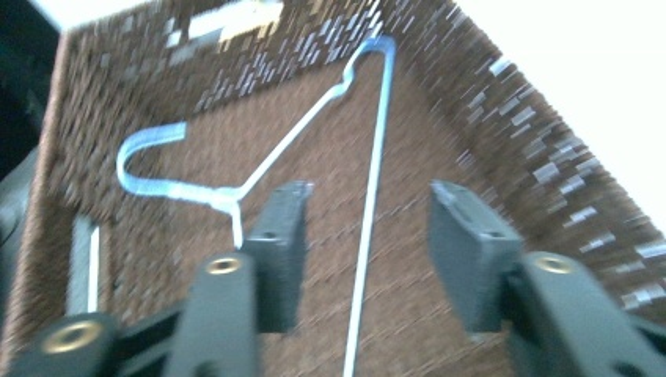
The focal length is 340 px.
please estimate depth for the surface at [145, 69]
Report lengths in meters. about 0.298 m
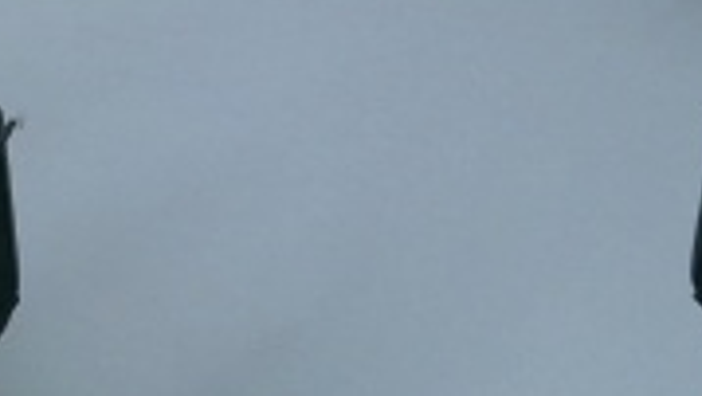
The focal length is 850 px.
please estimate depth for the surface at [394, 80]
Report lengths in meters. about 0.347 m
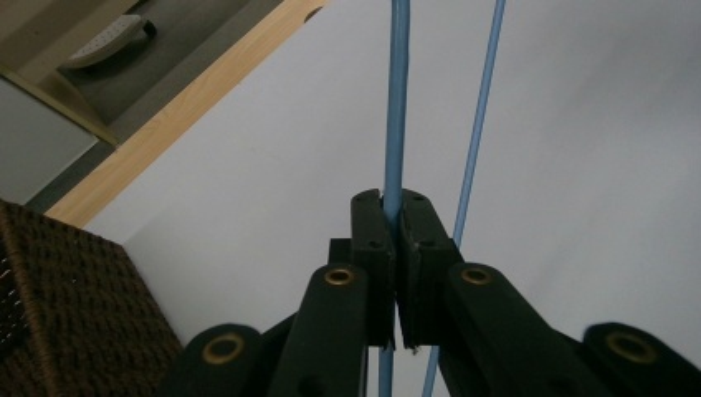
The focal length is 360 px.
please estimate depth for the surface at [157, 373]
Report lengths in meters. about 0.254 m
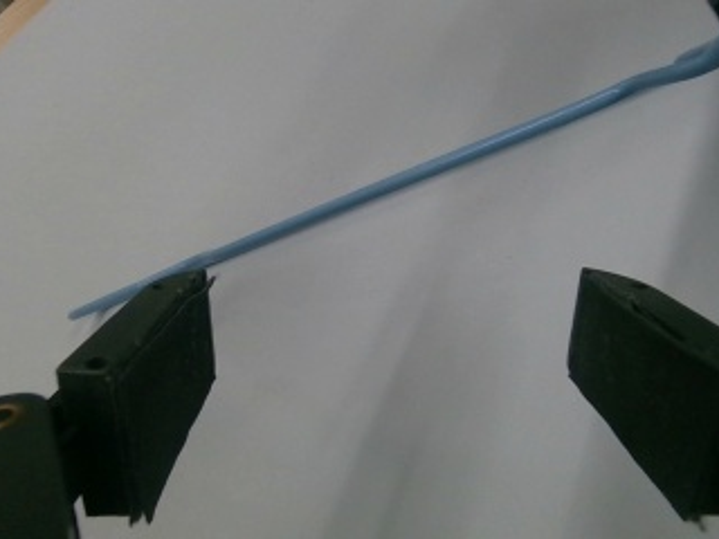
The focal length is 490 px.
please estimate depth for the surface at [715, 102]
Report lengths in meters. about 0.202 m
